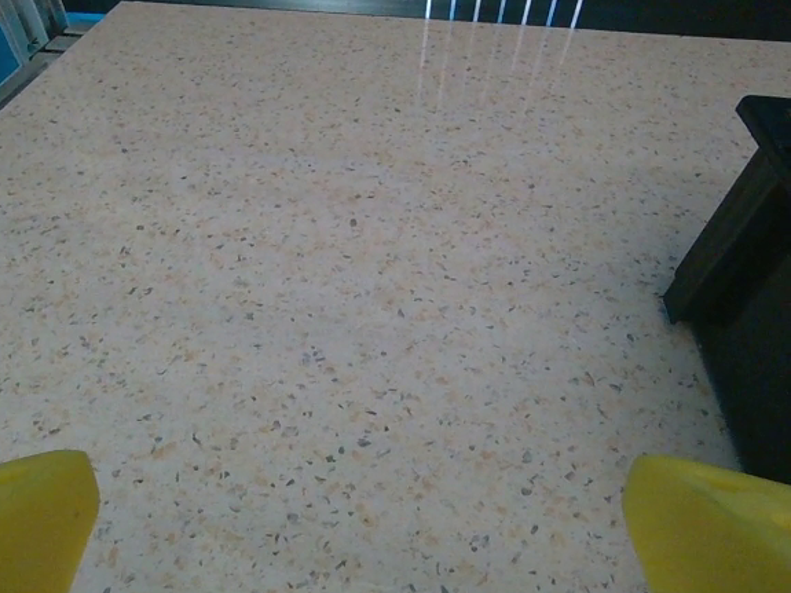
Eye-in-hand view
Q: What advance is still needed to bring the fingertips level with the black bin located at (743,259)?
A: ~10.1 cm.
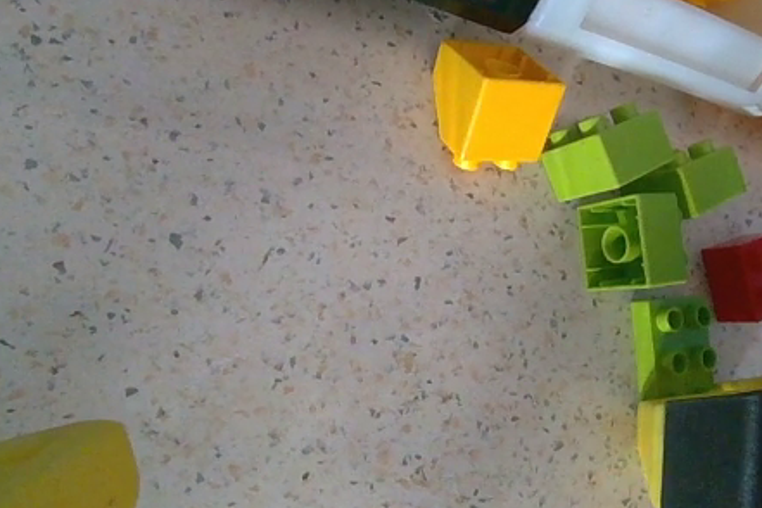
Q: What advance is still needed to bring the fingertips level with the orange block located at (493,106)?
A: ~13.2 cm.
